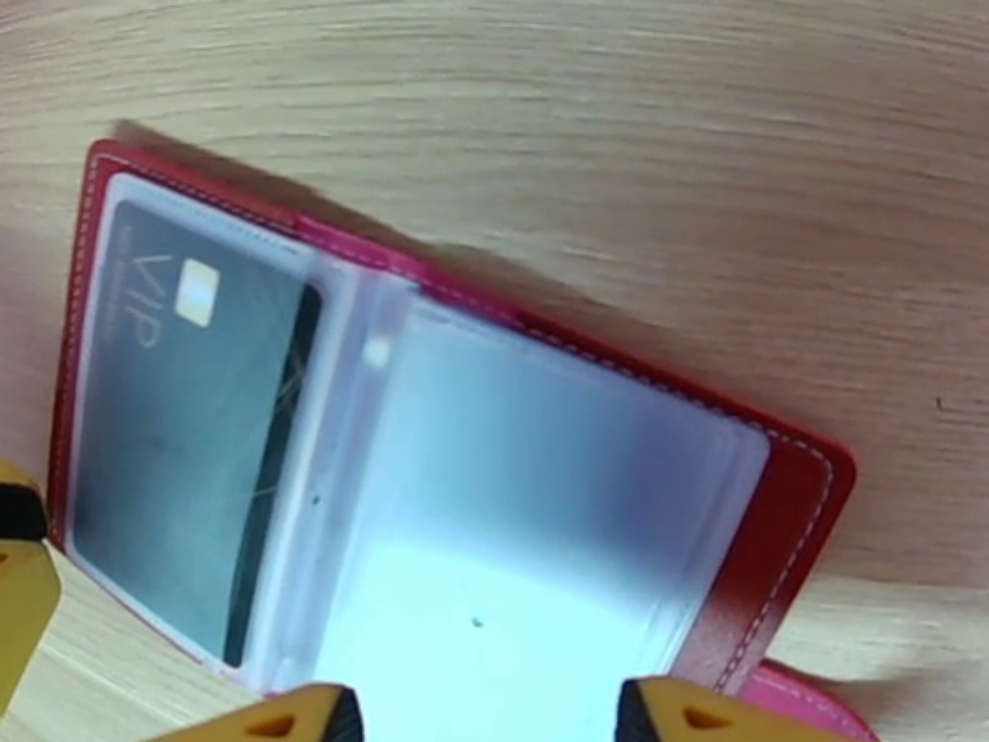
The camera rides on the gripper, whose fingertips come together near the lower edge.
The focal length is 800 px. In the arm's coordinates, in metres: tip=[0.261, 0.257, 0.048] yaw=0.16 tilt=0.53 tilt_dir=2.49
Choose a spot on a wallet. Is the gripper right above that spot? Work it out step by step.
Wallet: pixel (335, 459)
Going straight down, the gripper lands at: (574, 600)
Offset right in the picture ≈ -0.042 m
Offset up in the picture ≈ 0.020 m
Picture right, in the arm's axes = (cos(yaw), sin(yaw)) = (cos(0.16), sin(0.16)) = (0.987, 0.159)
Picture up, in the arm's axes = (-sin(yaw), cos(yaw)) = (-0.159, 0.987)
Move = offset right × picture right + offset up × picture up = -0.042 × (0.987, 0.159) + 0.020 × (-0.159, 0.987) = (-0.045, 0.013) m
New position = tip + move = (0.261, 0.257) + (-0.045, 0.013) = (0.216, 0.270) m
Distance to move = √((-0.045)² + 0.013²) = 0.047 m
Lined up (within 0.02 m)? 0.047 ≥ 0.02, so no
